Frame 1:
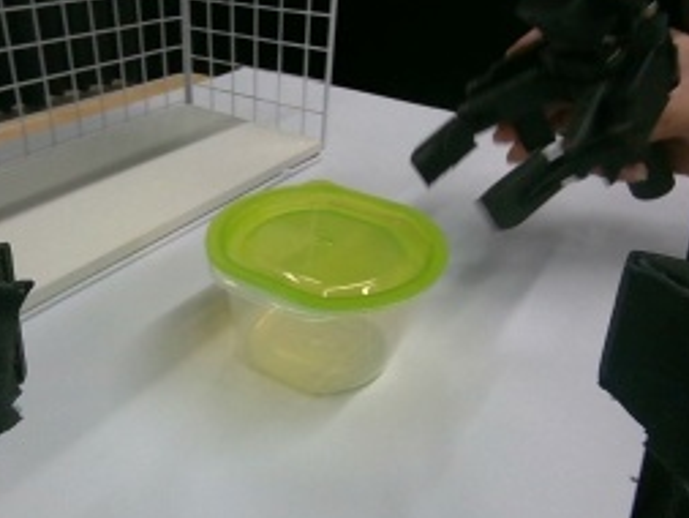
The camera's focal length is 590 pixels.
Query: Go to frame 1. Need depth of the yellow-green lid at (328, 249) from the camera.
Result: 0.291 meters
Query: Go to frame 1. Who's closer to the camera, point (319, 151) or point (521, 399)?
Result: Point (521, 399)
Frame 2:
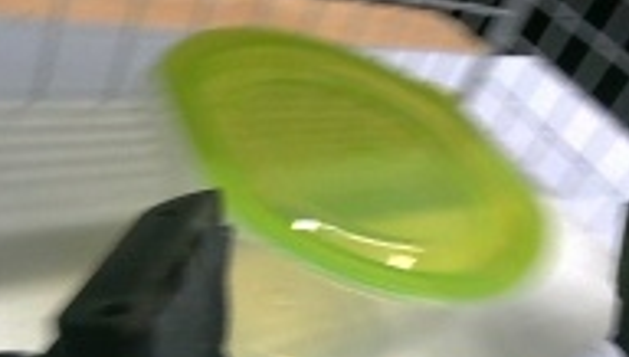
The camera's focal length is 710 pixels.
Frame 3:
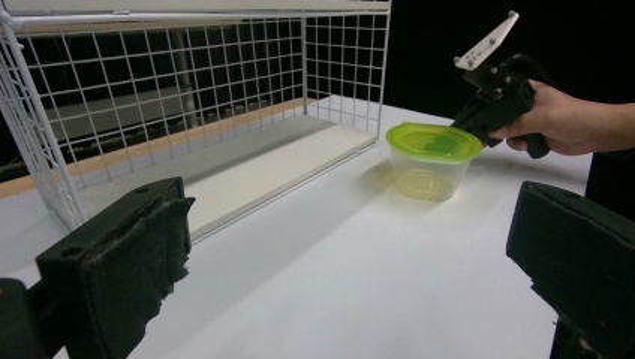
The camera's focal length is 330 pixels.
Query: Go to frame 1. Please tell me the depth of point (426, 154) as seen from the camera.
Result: 0.361 meters
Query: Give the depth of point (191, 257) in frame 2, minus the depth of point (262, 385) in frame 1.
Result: -0.179 meters
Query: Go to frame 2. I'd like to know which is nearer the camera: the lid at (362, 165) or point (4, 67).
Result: The lid at (362, 165)
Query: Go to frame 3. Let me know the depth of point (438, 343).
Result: 0.215 meters
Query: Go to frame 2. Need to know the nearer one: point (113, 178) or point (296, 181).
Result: Point (296, 181)
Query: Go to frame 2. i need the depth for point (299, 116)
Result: 0.193 meters
